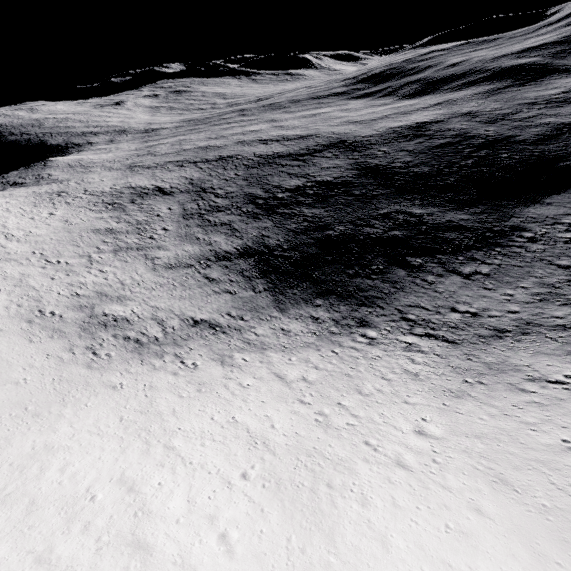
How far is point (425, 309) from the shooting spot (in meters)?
32.0

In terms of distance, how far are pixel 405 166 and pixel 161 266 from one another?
45.1m

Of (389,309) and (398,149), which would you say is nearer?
(389,309)

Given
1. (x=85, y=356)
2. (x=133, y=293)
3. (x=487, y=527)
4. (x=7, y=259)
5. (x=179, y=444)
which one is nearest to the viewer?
(x=487, y=527)

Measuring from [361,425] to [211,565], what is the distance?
11.5 m

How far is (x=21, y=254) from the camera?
4154cm

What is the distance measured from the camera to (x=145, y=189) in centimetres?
6538

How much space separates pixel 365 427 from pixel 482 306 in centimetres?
1804

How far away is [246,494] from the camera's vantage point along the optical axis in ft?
52.8

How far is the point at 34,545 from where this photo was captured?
1391 centimetres

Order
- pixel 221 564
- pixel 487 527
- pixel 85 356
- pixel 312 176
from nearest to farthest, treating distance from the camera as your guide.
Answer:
pixel 221 564
pixel 487 527
pixel 85 356
pixel 312 176

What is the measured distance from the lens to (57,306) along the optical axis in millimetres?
34090

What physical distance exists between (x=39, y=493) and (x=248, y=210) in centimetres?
4545

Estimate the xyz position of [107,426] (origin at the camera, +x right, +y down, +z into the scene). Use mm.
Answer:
(-12163, 9639, 22107)

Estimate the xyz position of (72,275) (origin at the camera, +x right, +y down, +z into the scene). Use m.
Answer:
(-25.68, -1.22, 39.17)

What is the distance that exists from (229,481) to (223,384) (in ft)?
33.4

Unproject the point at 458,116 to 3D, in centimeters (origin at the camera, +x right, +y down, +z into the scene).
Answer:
(3940, -3848, 7218)

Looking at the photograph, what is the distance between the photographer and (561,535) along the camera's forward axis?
42.5 ft

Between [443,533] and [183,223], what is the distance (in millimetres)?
50142

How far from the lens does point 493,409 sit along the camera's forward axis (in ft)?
67.8

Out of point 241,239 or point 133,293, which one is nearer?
point 133,293

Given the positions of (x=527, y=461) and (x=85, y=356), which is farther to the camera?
(x=85, y=356)

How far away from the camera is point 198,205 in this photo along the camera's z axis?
57.9m
